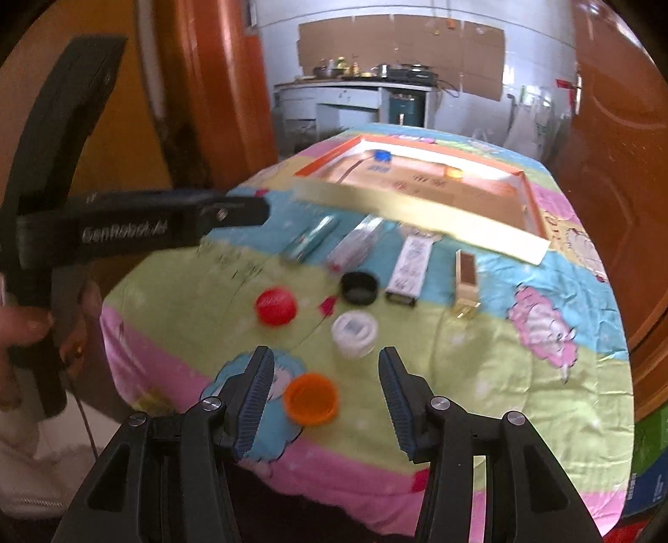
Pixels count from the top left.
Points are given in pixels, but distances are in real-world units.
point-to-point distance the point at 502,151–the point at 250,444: 77 cm
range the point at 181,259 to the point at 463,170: 42 cm
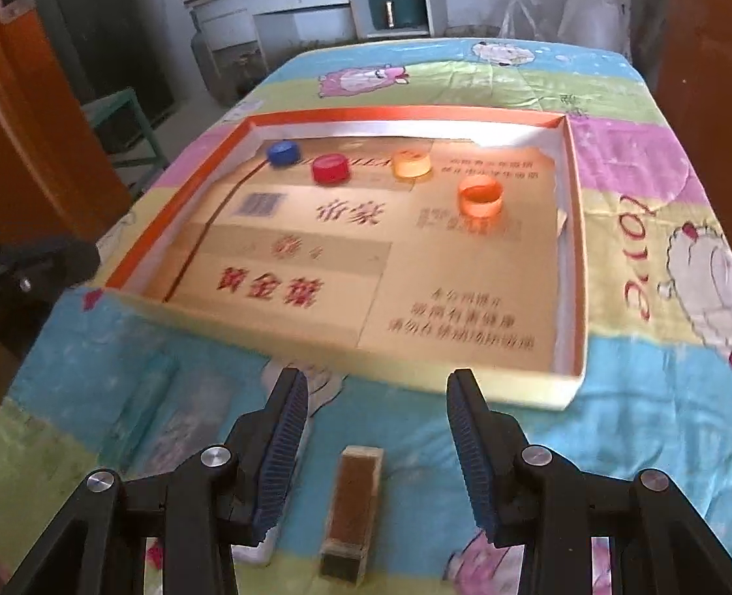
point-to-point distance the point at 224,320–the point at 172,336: 7 cm
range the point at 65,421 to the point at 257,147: 31 cm
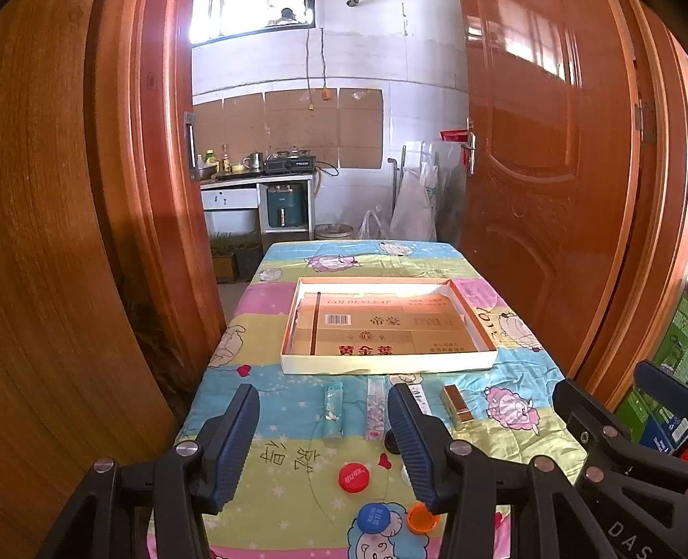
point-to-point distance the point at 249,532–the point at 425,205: 164 cm
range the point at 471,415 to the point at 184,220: 42 cm
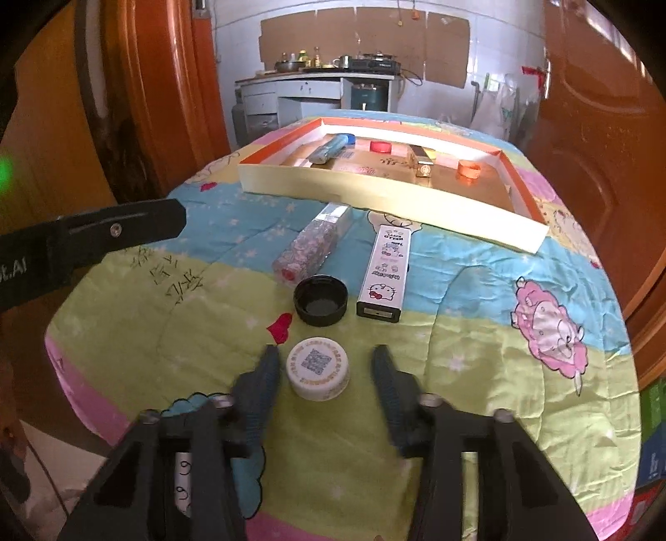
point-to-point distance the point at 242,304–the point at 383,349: 9 cm
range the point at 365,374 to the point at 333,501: 6 cm
